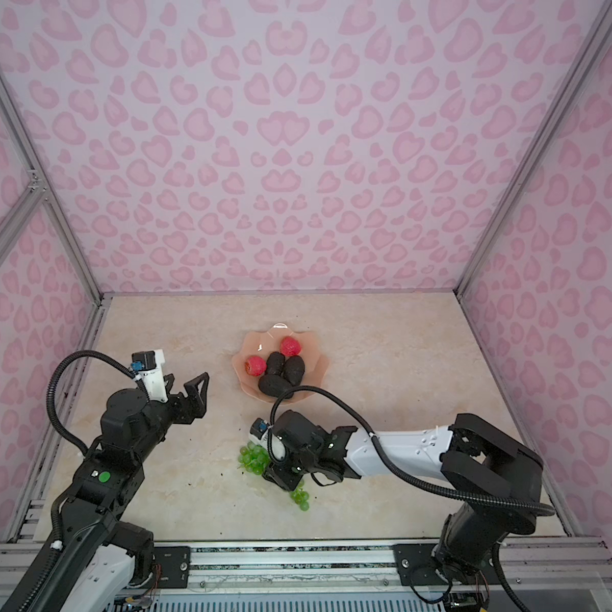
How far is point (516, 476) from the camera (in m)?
0.47
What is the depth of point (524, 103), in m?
0.84
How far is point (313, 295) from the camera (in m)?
1.23
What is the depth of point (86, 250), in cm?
113.9
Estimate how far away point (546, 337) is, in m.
0.92
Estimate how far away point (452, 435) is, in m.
0.50
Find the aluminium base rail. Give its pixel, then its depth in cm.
(170, 576), 73.7 cm
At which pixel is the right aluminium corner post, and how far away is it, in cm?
(602, 30), 72.0 cm
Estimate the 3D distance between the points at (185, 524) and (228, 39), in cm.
99.9
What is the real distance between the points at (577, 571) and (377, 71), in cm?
108.2
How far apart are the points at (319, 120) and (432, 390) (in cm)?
72.7
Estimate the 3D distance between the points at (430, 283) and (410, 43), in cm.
69.9
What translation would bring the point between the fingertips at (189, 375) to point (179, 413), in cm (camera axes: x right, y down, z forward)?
0.0, 5.4, -9.1
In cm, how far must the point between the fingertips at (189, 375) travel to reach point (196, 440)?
24.6
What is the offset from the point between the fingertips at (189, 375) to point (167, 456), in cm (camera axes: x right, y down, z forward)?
-7.8, 20.8, 13.8
